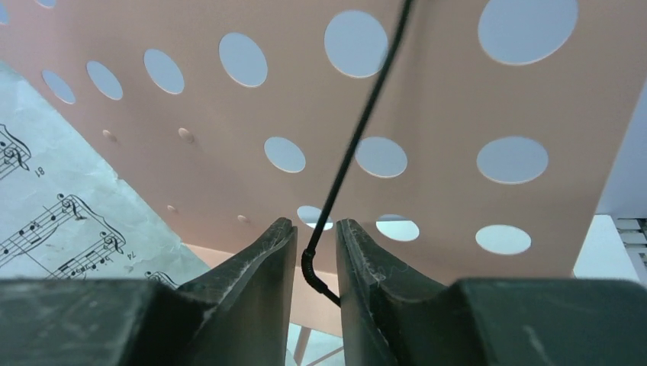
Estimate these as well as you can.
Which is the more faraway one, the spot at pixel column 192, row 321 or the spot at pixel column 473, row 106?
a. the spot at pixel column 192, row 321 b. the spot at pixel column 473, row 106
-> b.
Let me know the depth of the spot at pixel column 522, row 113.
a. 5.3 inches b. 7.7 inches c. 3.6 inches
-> c.
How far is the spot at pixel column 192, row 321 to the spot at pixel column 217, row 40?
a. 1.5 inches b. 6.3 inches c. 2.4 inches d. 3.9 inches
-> d.
